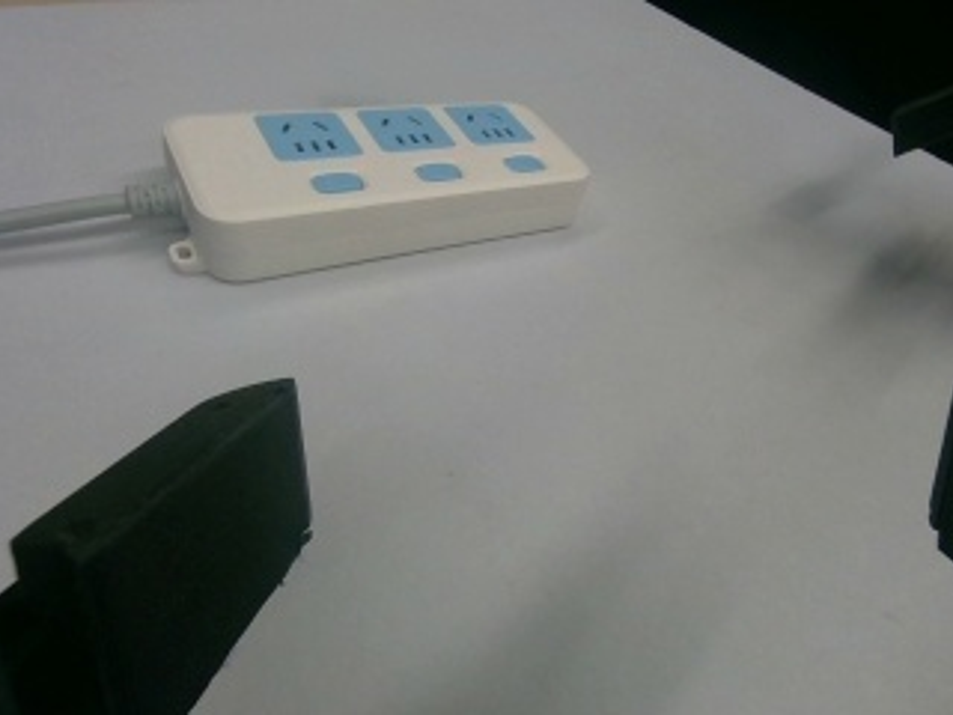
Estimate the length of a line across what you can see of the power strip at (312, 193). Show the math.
Physical size ≈ 21.1 cm
Edge pixels: (23, 206), (589, 181)
Size in pixels = √((589 - 23)² + (206 - 181)²) = 567 px
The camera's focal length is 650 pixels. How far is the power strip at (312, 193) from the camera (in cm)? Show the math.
Depth = focal length · physical size / size in pixels = 650 · 21.1 / 567 = 24.2 cm
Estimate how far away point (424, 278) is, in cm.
26.4
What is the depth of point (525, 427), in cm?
22.4
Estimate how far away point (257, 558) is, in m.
0.076
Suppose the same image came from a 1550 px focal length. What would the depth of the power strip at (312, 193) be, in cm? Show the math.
Depth = focal length · physical size / size in pixels = 1550 · 21.1 / 567 = 57.7 cm
